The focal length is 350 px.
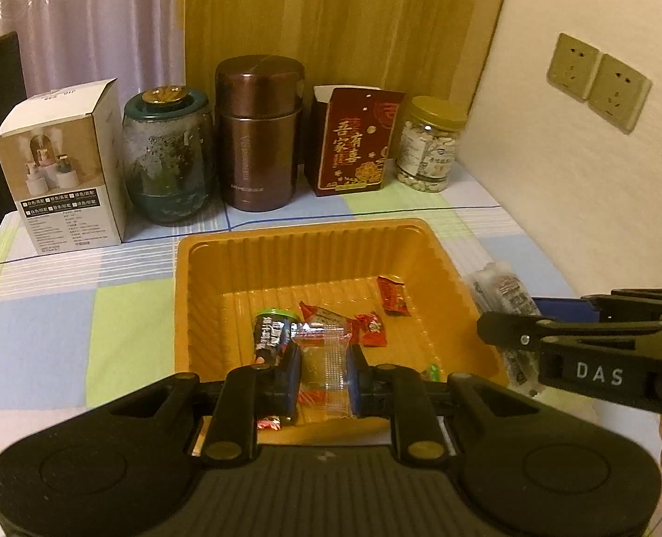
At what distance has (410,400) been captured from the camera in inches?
3.22

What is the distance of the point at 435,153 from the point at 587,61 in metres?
0.292

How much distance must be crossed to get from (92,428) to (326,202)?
455 mm

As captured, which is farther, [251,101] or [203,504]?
[251,101]

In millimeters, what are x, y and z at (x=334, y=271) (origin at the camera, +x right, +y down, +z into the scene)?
(4, 3, 383)

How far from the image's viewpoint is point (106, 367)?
10.76 inches

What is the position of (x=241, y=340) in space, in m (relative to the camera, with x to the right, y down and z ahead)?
(-0.087, 0.070, 0.325)

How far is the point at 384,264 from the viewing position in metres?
0.396

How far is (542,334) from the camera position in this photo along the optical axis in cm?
13.6

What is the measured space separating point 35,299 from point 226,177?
0.968 ft

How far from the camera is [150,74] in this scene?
3.202ft

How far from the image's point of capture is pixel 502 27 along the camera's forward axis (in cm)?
44.2

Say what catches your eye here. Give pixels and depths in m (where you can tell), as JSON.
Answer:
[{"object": "clear-wrapped brown candy", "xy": [324, 368]}, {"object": "orange tray", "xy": [195, 299], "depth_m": 0.295}]

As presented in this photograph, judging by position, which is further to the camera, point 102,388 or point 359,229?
point 359,229

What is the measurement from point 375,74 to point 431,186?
203 millimetres

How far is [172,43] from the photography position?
35.62 inches

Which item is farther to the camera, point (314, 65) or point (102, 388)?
point (314, 65)

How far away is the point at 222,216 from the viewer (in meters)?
0.446
